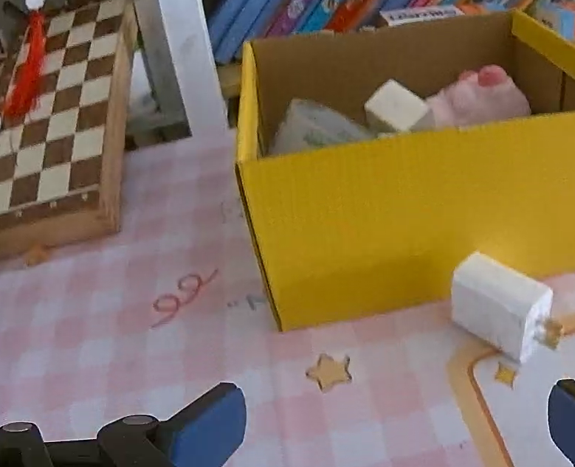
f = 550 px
Using depth, how far is the spot at pixel column 482, row 271 from the spot at pixel column 228, row 125? Give it in centimetres. Return JSON. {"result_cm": 37.2}
Estimate how far from the lens the spot at pixel column 228, row 125 is. Give it in centimetres. Return JSON. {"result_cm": 58.3}
Would the spot at pixel column 113, row 400 be more than 40 centimetres from the camera in this shot? Return JSON. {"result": false}
What's the depth to the spot at pixel column 195, row 212? Give it in centimetres. Return JSON. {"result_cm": 45.8}
Tell me the distance from the viewpoint to the spot at pixel column 482, row 271. Give it in centimetres. Return JSON. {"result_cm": 28.1}
